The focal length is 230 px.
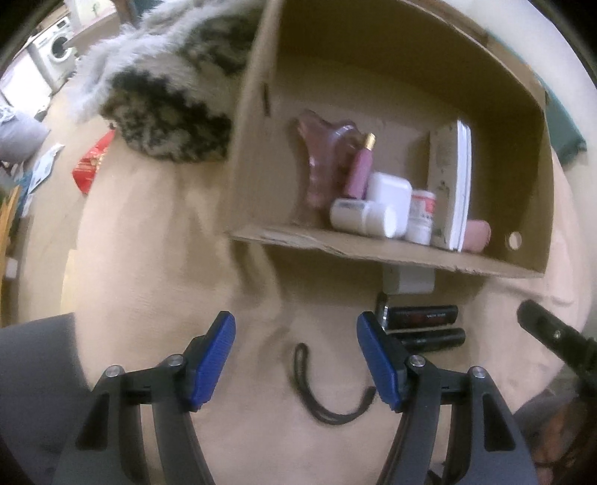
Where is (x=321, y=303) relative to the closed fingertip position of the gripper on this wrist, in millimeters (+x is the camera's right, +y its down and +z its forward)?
(20, 4, 40)

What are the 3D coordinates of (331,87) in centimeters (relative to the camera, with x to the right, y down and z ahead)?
(3.3, -14.9, 16.8)

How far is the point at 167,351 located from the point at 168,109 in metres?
0.205

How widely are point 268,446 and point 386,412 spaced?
10.3 cm

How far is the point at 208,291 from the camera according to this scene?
16.3 centimetres

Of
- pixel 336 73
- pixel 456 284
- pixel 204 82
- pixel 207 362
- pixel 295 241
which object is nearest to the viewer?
pixel 207 362

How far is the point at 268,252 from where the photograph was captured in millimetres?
175

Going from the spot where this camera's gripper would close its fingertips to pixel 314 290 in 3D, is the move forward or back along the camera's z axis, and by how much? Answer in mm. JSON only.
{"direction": "forward", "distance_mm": 41}

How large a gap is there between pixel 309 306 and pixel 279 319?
0.024m

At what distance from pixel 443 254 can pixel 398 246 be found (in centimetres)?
4.1

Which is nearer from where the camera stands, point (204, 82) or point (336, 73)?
point (204, 82)

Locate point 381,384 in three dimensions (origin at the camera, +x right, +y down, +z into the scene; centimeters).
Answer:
(3.3, 5.0, 7.2)

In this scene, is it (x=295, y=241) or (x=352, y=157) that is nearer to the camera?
(x=295, y=241)

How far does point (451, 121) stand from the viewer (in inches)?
7.13

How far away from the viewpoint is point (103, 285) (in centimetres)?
15.2

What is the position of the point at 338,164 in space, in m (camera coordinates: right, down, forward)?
(0.036, -0.072, 0.178)

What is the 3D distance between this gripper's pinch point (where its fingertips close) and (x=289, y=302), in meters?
0.037

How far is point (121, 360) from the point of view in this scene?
13.7 centimetres

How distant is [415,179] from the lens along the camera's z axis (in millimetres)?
193

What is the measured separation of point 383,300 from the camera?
6.94 inches

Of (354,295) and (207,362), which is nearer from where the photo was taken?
(207,362)

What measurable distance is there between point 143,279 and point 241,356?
101 millimetres

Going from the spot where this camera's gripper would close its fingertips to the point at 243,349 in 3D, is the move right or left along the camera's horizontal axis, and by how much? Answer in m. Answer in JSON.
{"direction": "left", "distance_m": 0.038}

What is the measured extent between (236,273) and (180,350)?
2.98 inches

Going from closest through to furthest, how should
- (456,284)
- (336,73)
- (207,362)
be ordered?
(207,362)
(336,73)
(456,284)

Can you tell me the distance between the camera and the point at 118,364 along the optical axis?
0.136 meters

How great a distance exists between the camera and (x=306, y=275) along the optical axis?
17.4 cm
